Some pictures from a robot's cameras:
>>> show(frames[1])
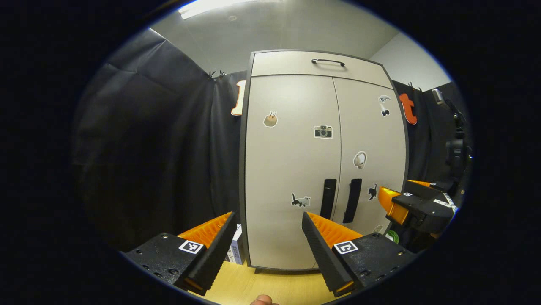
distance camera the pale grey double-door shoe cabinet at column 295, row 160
Approximately 33.7 cm
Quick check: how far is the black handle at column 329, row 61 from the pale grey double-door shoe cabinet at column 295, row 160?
Approximately 39.9 cm
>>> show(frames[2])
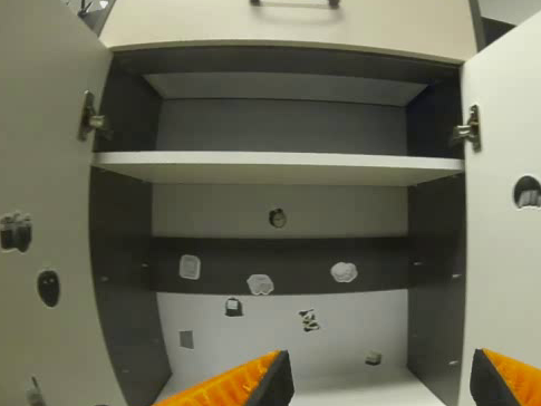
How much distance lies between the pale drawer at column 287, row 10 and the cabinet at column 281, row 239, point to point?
Approximately 39.3 cm
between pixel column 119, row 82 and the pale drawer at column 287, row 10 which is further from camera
Pixel column 119, row 82
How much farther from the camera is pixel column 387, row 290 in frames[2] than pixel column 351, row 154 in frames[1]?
27.4 cm
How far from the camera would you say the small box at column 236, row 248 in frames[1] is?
Approximately 46.2 cm
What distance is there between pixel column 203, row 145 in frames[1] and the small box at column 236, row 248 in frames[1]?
Approximately 70.1 cm
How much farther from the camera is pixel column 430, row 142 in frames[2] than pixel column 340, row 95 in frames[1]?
19.0 cm
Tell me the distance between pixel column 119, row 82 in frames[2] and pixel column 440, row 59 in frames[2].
Approximately 43.4 cm
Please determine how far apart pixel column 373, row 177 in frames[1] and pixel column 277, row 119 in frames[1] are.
Approximately 33.4 cm
